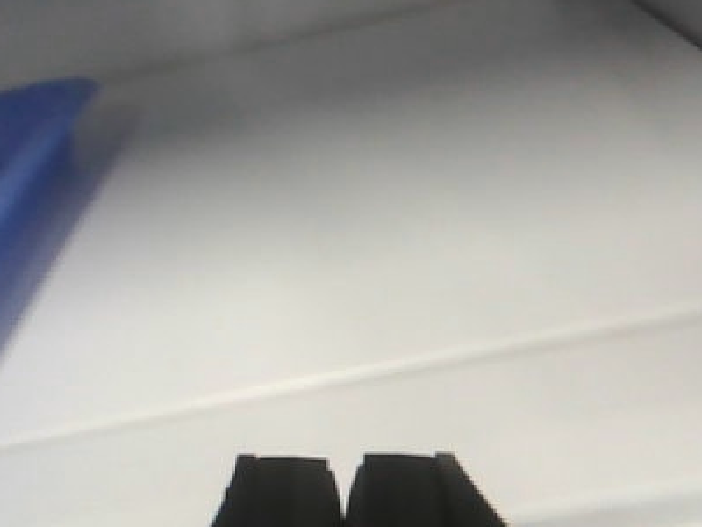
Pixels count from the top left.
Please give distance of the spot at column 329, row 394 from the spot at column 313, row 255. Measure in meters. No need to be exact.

0.07 m

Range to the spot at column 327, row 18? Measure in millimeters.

524 mm

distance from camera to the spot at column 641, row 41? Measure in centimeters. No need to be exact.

39 cm

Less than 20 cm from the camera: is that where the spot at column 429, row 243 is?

No

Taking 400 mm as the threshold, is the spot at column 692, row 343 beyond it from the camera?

No

